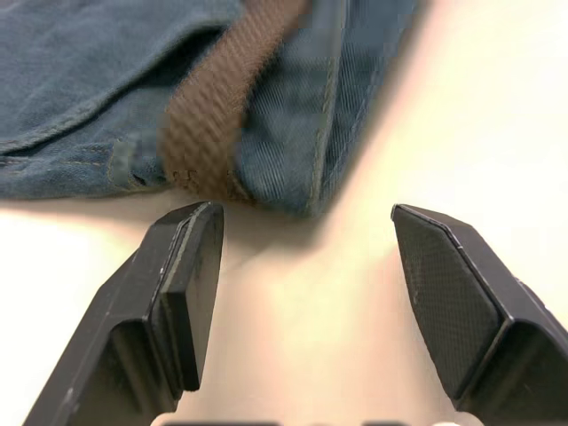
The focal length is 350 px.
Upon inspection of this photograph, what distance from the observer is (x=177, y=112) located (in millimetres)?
103

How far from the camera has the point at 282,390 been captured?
0.090m

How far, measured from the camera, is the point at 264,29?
4.92 inches

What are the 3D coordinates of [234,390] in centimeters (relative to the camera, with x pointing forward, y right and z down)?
(9.2, -1.2, 4.8)

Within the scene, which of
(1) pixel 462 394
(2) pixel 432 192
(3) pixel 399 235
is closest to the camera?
(1) pixel 462 394

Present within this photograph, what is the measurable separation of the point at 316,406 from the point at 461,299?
0.047 metres

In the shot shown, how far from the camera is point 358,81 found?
12.4 centimetres

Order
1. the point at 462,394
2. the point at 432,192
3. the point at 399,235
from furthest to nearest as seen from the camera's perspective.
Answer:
1. the point at 432,192
2. the point at 399,235
3. the point at 462,394

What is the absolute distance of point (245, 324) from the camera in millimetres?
101

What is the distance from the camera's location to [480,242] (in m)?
0.067

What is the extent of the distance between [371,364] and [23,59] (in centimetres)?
22.9

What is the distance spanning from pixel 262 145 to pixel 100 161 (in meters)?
0.063

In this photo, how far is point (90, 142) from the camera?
134 millimetres

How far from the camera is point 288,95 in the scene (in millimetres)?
116

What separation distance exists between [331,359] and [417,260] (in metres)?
0.035

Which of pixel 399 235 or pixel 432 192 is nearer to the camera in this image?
pixel 399 235

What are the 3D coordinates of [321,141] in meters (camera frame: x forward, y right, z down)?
(0.106, 0.012, -0.021)

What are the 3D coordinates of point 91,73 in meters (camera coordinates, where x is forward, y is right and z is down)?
(0.161, -0.088, -0.063)

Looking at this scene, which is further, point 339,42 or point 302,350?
point 339,42

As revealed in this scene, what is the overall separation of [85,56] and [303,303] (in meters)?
0.161

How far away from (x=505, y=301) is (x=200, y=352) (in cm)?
5.4

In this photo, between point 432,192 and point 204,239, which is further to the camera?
point 432,192

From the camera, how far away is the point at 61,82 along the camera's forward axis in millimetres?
164
